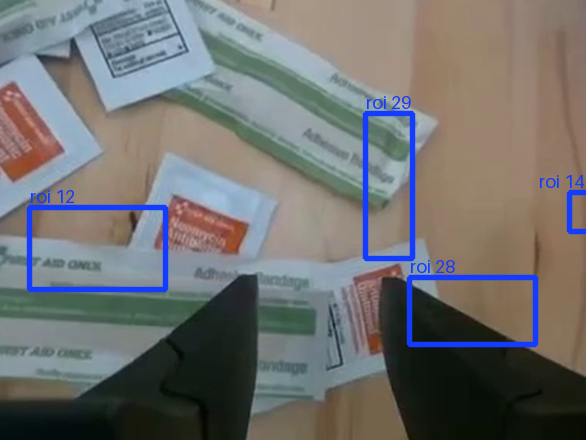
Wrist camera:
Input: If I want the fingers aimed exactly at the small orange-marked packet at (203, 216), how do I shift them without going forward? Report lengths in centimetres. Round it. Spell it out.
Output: Left: three centimetres, then up: one centimetre
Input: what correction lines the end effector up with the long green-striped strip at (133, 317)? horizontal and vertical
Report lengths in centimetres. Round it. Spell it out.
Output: Left: five centimetres, then down: one centimetre
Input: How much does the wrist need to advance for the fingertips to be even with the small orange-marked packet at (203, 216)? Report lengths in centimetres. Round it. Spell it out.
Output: Three centimetres
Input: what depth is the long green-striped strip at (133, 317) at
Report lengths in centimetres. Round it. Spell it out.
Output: Thirteen centimetres
